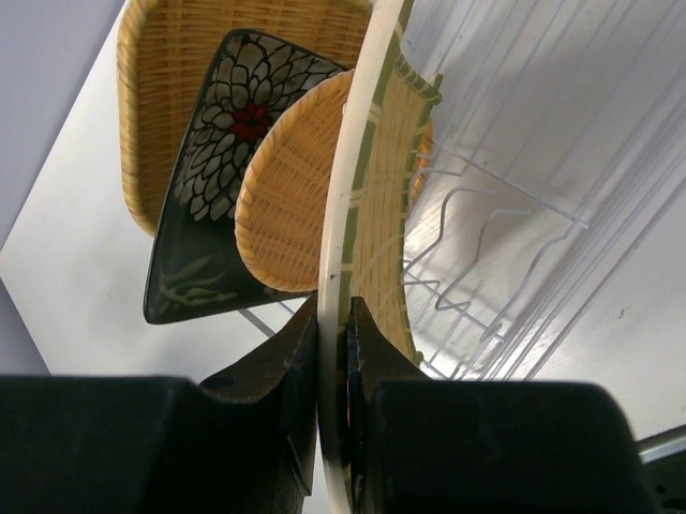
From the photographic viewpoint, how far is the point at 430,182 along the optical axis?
0.366 metres

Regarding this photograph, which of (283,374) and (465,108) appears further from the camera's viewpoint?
(465,108)

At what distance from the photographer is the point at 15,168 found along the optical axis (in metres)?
0.650

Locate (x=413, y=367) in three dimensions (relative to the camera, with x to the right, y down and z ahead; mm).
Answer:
(12, 22, 84)

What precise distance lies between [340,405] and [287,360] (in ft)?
0.116

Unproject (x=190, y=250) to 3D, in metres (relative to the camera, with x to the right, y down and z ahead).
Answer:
(-0.093, -0.003, 0.242)

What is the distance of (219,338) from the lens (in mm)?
519

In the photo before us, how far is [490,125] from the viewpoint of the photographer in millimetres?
336

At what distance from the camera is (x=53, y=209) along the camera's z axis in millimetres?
645

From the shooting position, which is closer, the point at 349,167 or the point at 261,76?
the point at 349,167

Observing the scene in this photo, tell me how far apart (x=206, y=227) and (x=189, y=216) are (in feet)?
0.048

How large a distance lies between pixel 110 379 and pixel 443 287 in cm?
35.7

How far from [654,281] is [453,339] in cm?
16.0

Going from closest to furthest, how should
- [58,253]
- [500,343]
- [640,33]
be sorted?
[640,33]
[500,343]
[58,253]

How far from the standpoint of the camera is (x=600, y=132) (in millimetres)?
302

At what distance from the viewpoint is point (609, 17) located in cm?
28.8

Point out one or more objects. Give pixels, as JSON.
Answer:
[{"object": "fringed square woven bamboo plate", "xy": [378, 220]}, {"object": "pale wire dish rack", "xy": [504, 230]}]

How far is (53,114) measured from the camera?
0.605m
